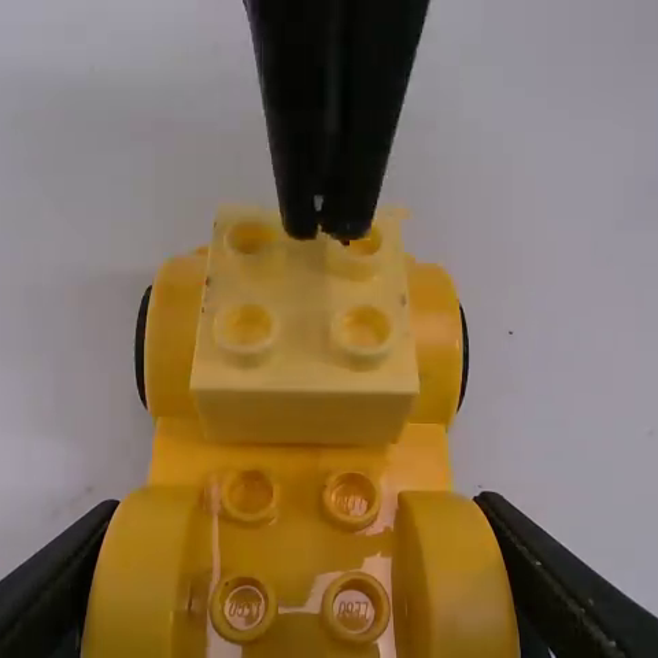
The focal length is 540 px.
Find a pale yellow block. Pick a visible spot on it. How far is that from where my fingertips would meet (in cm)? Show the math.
Where the fingertips would meet: pixel (298, 528), depth: about 9.5 cm
Pale yellow block: pixel (303, 403), depth: about 8.2 cm
Ahead = object depth - fingertip depth = 8.2 - 9.5 = -1.3 cm
Right of the fingertips: about 0.1 cm
Down from the fingertips: about -2.4 cm
Straight-line distance = sqrt(ahead^2 + right^2 + down^2) = sqrt((-1.3)^2 + 0.1^2 + (-2.4)^2) = 2.7 cm
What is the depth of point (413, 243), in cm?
14.7
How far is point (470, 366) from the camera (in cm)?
12.7
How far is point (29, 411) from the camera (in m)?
0.113
